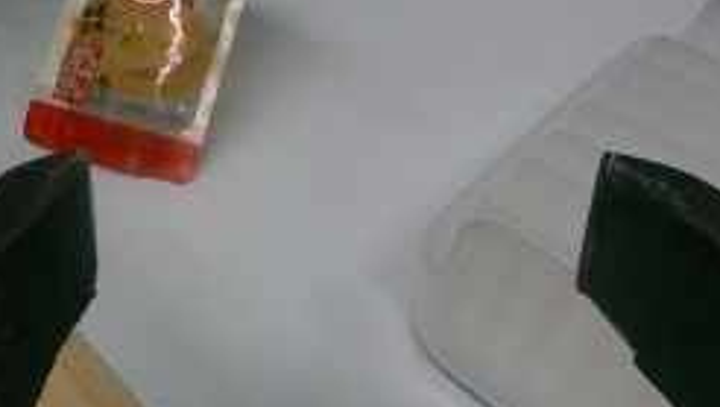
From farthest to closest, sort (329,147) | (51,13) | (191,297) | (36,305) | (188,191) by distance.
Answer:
(51,13) > (329,147) > (188,191) > (191,297) > (36,305)

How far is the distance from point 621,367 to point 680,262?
10.8 centimetres

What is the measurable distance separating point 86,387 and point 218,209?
0.312ft

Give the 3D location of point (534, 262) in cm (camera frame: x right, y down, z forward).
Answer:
(4.6, 1.5, 17.9)

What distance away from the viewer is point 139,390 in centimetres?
22.9

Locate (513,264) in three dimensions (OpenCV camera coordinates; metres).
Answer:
(0.042, 0.017, 0.185)

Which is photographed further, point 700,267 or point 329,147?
point 329,147

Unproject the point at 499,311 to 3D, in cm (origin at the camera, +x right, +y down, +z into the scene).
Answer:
(4.1, 3.2, 20.1)

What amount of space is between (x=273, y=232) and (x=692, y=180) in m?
0.215

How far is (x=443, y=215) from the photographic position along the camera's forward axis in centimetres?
23.4

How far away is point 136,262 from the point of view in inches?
10.49

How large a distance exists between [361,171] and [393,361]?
104mm

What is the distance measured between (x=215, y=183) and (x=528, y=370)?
0.166 meters

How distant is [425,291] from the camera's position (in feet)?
0.755

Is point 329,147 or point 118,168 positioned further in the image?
point 329,147

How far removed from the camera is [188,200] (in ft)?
0.967

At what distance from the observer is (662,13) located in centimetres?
47.6

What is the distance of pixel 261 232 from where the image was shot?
0.288m

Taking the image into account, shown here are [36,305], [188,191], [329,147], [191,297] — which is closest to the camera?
[36,305]

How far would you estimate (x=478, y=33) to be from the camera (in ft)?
1.402

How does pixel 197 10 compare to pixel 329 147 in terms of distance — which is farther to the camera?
pixel 329 147

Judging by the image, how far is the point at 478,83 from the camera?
38.8cm

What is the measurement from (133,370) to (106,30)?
171 millimetres
